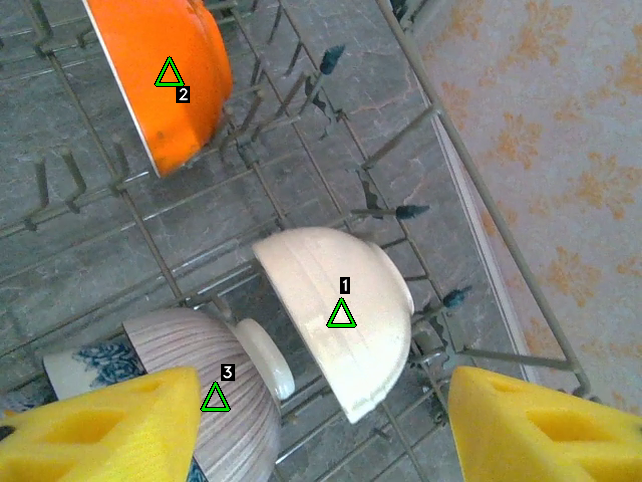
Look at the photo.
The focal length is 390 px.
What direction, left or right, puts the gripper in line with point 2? Left.
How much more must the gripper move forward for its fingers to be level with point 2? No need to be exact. 0.13m.
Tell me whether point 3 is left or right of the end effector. Left.
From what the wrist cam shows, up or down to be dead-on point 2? Up.
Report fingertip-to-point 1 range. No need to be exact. 0.09m.
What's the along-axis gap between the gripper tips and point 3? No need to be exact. 0.05m.
